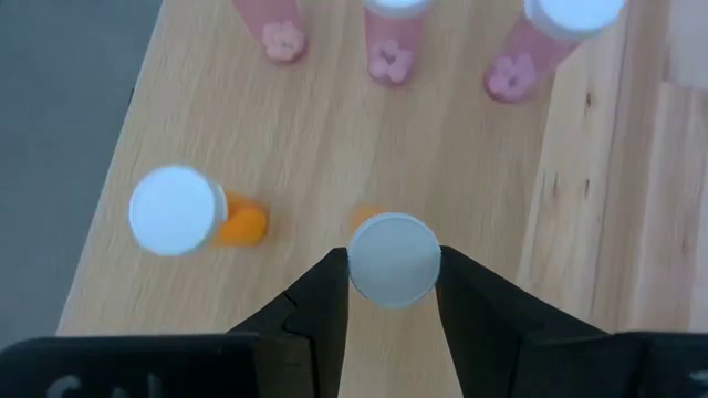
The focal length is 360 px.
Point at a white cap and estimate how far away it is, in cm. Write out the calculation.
Pixel: (394, 247)
Edge pixels: (394, 213), (394, 306)
Apparent size = 306 − 213 = 93 px
Physical size ≈ 2.5 cm
Depth = focal length × physical size ÷ apparent size = 360 × 2.5 ÷ 93 = 9.7 cm
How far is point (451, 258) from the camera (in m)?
0.10
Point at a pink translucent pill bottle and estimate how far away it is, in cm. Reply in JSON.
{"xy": [404, 25], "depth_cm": 12.1}
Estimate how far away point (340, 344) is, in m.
0.09
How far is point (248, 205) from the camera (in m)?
0.15
